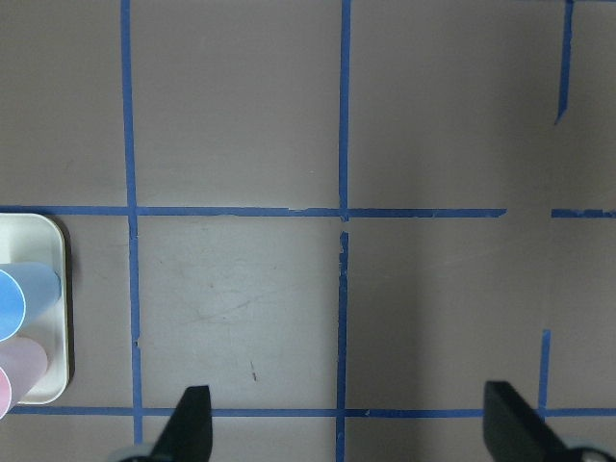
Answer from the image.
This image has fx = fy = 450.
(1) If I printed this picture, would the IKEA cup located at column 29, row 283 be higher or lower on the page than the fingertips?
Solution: higher
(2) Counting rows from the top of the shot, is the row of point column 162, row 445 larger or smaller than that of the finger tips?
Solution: larger
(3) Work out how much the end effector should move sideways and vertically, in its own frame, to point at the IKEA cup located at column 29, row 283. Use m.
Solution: 0.300 metres left and 0.027 metres down
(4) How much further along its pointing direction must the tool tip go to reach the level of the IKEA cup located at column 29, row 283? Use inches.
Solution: 11.3 inches
